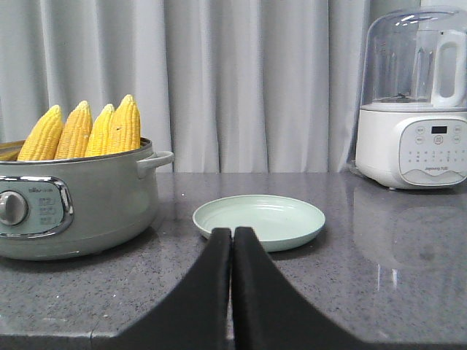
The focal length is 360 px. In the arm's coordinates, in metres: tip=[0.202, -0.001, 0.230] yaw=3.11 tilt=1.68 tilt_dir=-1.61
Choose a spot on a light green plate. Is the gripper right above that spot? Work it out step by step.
Light green plate: at (284, 222)
Spot straight below the gripper: below the picture
Error right in the picture ≈ 0.082 m
Error up in the picture ≈ 0.405 m
Picture right, in the arm's axes = (cos(yaw), sin(yaw)) = (cos(3.11), sin(3.11)) = (-1.000, 0.032)
Picture up, in the arm's axes = (-sin(yaw), cos(yaw)) = (-0.032, -1.000)
Move = error right × picture right + error up × picture up = 0.082 × (-1.000, 0.032) + 0.405 × (-0.032, -1.000) = (-0.095, -0.402) m
Goal = tip + move = (0.202, -0.001) + (-0.095, -0.402) = (0.107, -0.403) m
Distance to move = √((-0.095)² + (-0.402)²) = 0.413 m
Lined up (within 0.02 m)? 0.413 ≥ 0.02, so no
